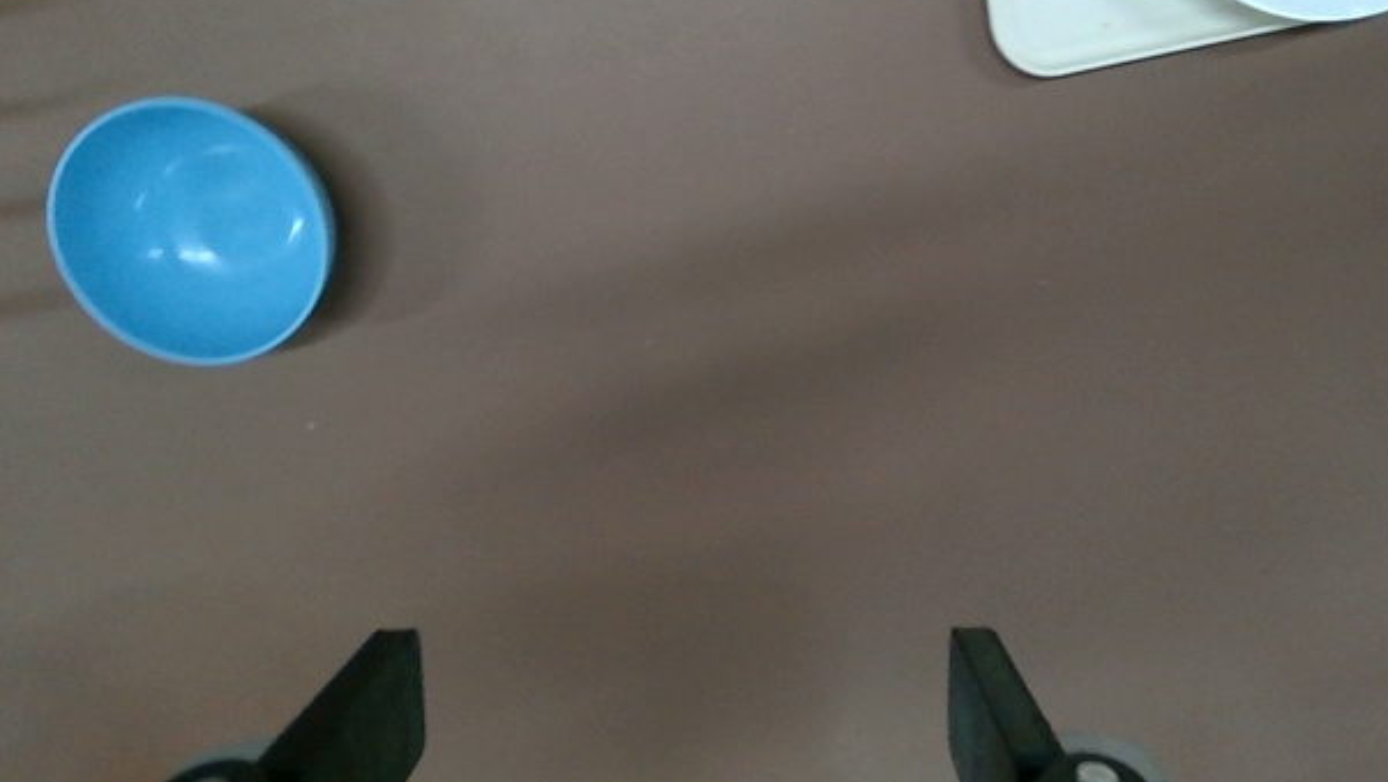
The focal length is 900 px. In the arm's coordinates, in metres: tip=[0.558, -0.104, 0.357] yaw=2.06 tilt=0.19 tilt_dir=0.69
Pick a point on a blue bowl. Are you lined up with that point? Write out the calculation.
Blue bowl: pixel (187, 217)
Spot straight below the gripper: (701, 251)
Error right in the image ≈ -0.275 m
Error up in the image ≈ 0.031 m
Image right, in the arm's axes = (cos(yaw), sin(yaw)) = (cos(2.06), sin(2.06)) = (-0.470, 0.883)
Image up, in the arm's axes = (-sin(yaw), cos(yaw)) = (-0.883, -0.470)
Move = error right × image right + error up × image up = -0.275 × (-0.470, 0.883) + 0.031 × (-0.883, -0.470) = (0.102, -0.257) m
Goal = tip + move = (0.558, -0.104) + (0.102, -0.257) = (0.660, -0.361) m
Distance to move = √(0.102² + (-0.257)²) = 0.277 m
Lined up (within 0.02 m)? 0.277 ≥ 0.02, so no
